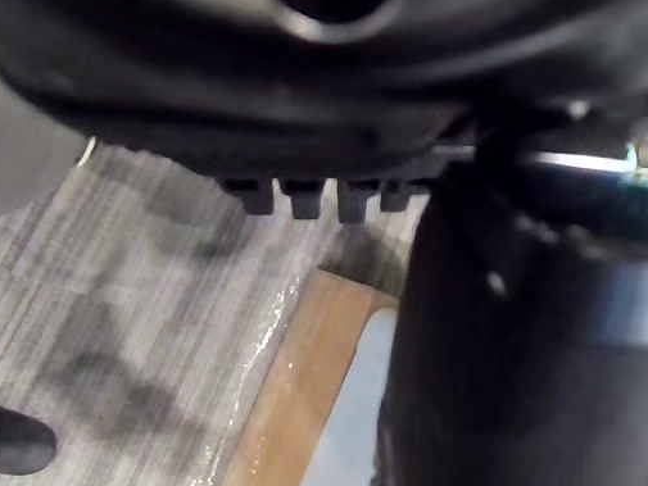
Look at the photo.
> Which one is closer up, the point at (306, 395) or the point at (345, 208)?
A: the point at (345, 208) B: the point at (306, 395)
A
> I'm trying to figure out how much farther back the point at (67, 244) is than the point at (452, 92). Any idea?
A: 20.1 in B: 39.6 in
A
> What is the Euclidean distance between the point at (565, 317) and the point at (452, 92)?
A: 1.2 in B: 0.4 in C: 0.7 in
A
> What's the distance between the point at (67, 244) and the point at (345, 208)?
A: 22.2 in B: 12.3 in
A
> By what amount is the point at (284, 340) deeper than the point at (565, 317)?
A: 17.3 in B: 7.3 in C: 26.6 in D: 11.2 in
C
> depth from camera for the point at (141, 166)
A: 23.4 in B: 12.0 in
A
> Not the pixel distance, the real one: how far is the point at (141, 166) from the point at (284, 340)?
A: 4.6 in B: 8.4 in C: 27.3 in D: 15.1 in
D
